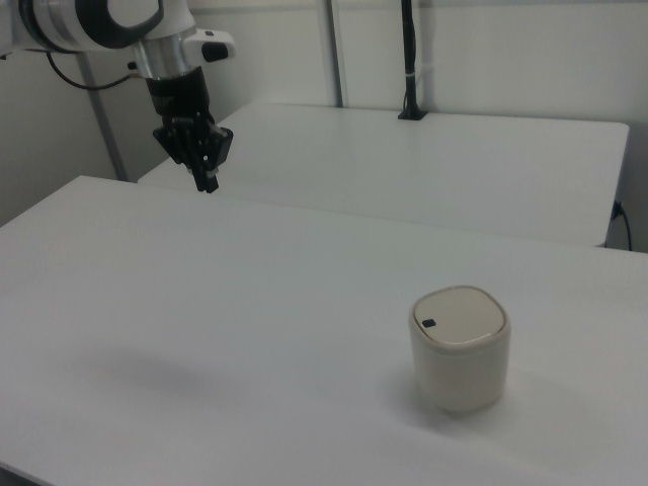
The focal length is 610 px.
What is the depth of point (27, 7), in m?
0.693
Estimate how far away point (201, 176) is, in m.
0.907
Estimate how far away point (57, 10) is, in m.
0.670
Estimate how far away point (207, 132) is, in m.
0.839
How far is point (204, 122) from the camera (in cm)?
82.9
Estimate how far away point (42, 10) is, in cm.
68.3
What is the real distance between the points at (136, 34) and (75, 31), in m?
0.065
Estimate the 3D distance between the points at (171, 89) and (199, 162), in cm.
11.6
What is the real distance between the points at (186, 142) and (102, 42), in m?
0.207
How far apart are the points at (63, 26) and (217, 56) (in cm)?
18.9
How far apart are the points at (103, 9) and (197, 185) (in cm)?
30.0
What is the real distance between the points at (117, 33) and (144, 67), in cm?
10.0
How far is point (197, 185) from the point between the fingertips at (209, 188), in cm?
1.7
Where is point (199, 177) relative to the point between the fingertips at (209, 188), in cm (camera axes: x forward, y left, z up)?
-1.0, 1.1, 1.5
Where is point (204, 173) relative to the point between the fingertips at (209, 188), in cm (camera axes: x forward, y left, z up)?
-3.0, 0.2, 1.9
